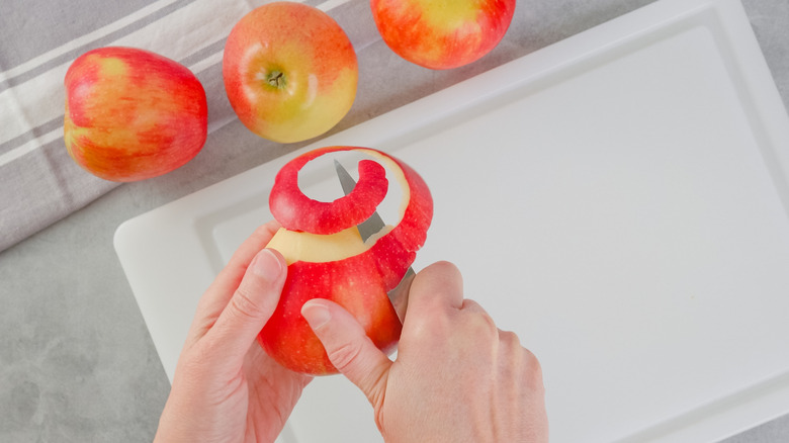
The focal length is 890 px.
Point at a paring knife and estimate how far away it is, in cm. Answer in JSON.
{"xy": [370, 230], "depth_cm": 44.3}
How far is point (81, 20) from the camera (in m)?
0.575
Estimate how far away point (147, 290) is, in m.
0.564
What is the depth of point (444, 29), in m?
0.505
